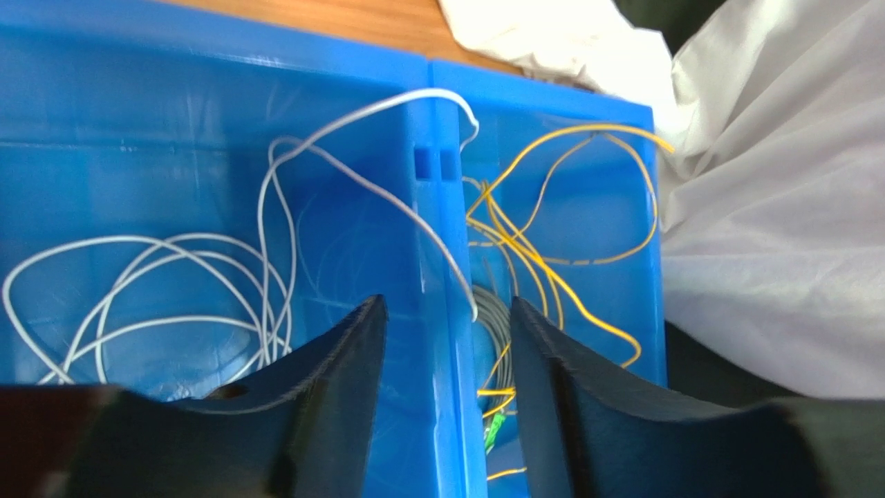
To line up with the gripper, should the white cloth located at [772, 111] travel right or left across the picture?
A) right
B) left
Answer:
B) left
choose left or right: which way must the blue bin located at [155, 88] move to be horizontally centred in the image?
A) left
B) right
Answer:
B) right
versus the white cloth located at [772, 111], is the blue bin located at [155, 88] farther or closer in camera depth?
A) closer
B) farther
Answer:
A) closer
